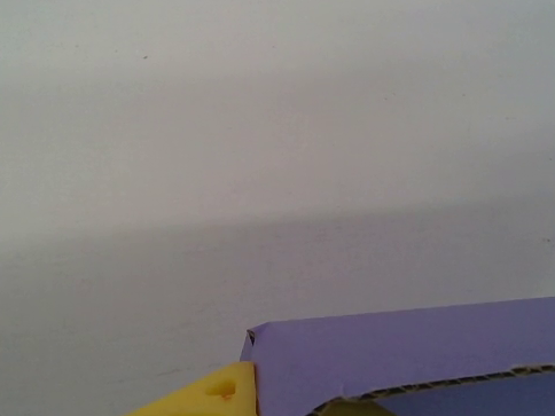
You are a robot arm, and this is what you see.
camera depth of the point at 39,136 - 214 mm
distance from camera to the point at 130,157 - 218 mm
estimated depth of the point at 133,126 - 226 mm
